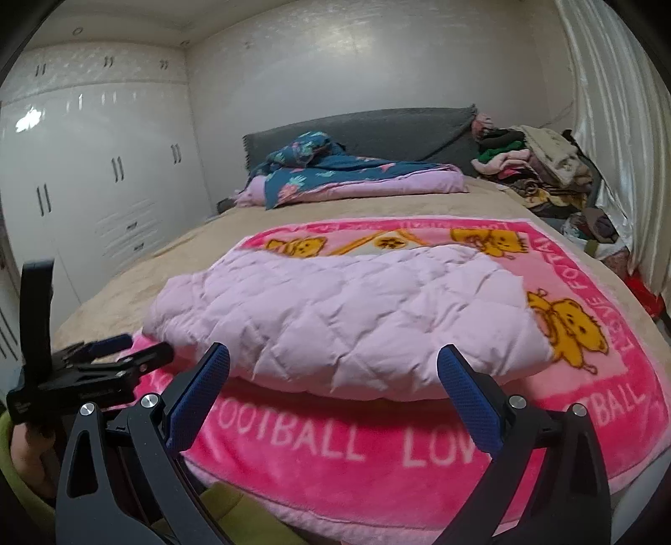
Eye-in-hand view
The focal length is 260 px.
**Question:** Would the blanket at column 377, row 449 be more than 0.1 metres from the camera in this shot?
**Answer:** Yes

**Question:** Would the grey headboard at column 377, row 130 be more than 3.6 metres from the camera in this shot?
**Answer:** No

**Question:** Would point column 422, row 421 be more than 0.2 metres from the camera in this shot?
**Answer:** Yes

**Question:** Would point column 534, row 208 be more than 0.6 metres from the camera in this shot?
**Answer:** Yes

**Question:** Would point column 165, row 135 be more than 0.9 metres from the camera in this shot?
**Answer:** Yes

**Question:** Would point column 321, row 200 be more than 0.61 metres from the camera in this shot?
**Answer:** Yes

